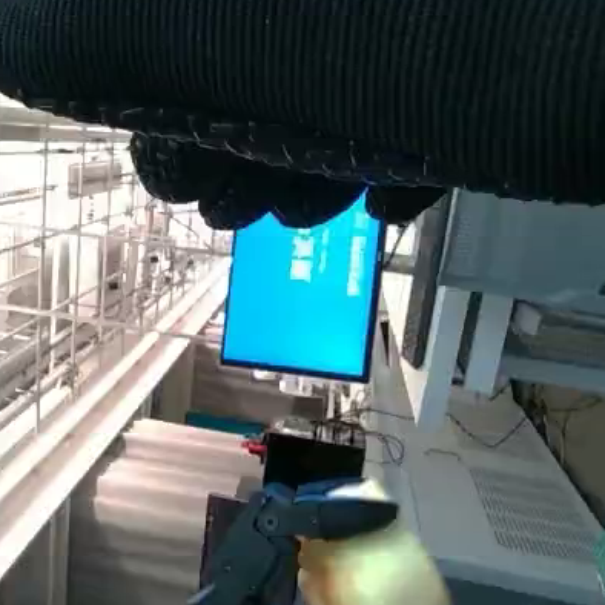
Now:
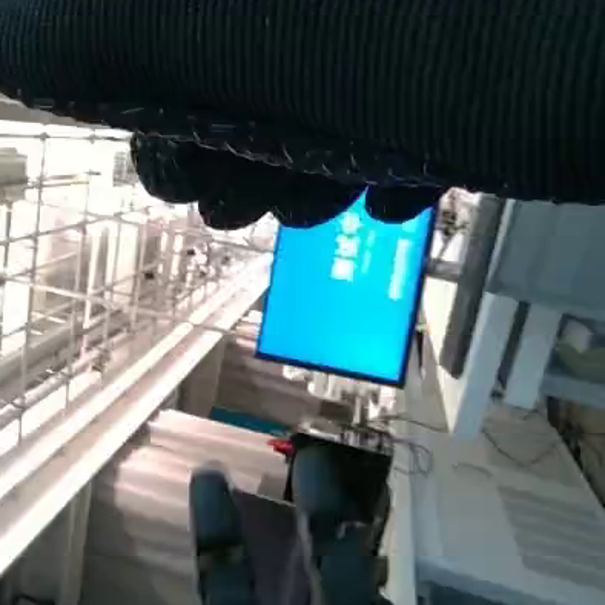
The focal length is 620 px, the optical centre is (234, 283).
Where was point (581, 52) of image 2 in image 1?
on the gripper
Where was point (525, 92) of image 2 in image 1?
on the gripper
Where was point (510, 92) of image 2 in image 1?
on the gripper
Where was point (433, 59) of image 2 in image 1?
on the gripper
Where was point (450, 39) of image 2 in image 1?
on the gripper
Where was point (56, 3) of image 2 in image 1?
on the gripper
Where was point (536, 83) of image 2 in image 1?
on the gripper
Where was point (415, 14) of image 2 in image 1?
on the gripper
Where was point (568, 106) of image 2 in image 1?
on the gripper
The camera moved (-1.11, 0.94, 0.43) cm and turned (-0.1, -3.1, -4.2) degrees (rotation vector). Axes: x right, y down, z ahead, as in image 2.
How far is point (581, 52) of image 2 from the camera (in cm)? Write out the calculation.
Same point in image 1: it moves with the camera, so can't triangulate
Depth ≈ 5.2 cm
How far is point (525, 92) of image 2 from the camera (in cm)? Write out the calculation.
Same point in image 1: it moves with the camera, so can't triangulate
Depth ≈ 5.4 cm
